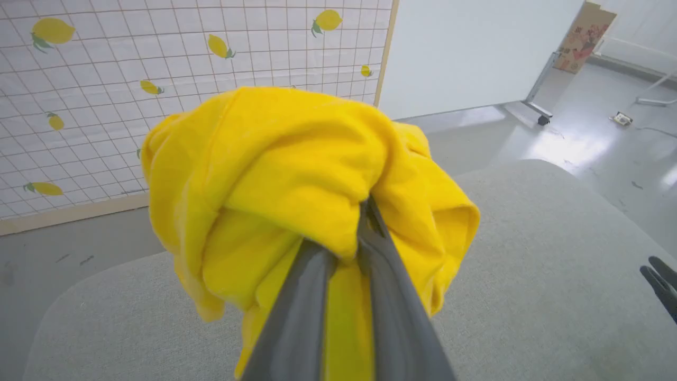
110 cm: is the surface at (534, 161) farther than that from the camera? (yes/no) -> No.
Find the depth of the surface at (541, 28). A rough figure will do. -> About 116 cm.
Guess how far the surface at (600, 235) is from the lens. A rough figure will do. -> About 49 cm.
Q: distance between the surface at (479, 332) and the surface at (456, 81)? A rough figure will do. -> About 116 cm.
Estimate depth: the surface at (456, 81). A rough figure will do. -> About 121 cm.
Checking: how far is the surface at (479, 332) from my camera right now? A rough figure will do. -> About 34 cm.
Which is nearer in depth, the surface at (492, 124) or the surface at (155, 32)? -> The surface at (155, 32).
